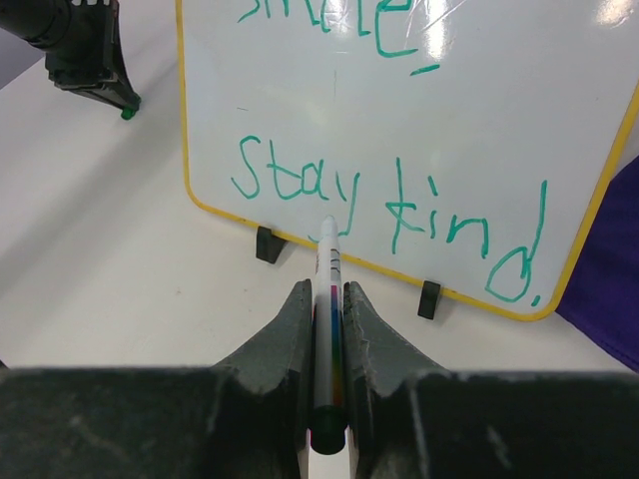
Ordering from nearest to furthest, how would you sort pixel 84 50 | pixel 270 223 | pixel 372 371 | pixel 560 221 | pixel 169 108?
pixel 372 371 → pixel 560 221 → pixel 270 223 → pixel 84 50 → pixel 169 108

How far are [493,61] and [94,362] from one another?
0.401 m

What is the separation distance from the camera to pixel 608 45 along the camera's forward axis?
228mm

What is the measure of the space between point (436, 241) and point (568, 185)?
0.096 metres

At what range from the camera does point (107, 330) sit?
407 millimetres

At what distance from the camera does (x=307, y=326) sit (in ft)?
0.337

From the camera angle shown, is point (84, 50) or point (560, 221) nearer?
point (560, 221)

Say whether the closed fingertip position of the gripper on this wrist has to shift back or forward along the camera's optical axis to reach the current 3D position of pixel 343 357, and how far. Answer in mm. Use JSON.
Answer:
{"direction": "back", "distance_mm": 43}

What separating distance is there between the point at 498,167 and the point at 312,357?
0.735 feet

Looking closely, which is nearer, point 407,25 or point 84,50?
point 407,25

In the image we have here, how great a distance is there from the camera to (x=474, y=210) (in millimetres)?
299

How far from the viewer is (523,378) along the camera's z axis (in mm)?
33

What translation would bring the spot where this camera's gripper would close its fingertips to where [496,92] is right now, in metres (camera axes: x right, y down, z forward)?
(0.107, -0.109, 0.116)

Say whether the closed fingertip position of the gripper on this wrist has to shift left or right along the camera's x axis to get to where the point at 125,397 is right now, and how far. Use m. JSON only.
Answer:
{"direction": "left", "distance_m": 0.018}

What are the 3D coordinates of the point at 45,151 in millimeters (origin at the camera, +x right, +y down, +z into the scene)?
(-351, -113, 561)

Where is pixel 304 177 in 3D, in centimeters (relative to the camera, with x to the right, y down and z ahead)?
(-1.3, -5.2, 36.0)

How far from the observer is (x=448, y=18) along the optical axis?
0.264m

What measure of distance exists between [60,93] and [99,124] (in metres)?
0.112

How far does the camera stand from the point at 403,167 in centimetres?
31.3

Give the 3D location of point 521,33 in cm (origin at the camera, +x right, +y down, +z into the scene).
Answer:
(11.8, -12.1, 24.7)

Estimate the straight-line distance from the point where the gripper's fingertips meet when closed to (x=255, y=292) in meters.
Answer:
0.257

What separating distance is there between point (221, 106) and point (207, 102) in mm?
16

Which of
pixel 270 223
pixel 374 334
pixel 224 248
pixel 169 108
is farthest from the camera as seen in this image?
pixel 169 108

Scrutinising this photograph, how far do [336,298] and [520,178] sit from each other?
0.199 m

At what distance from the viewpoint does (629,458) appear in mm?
29

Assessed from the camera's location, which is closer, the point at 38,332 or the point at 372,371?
the point at 372,371

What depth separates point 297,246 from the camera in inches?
16.28
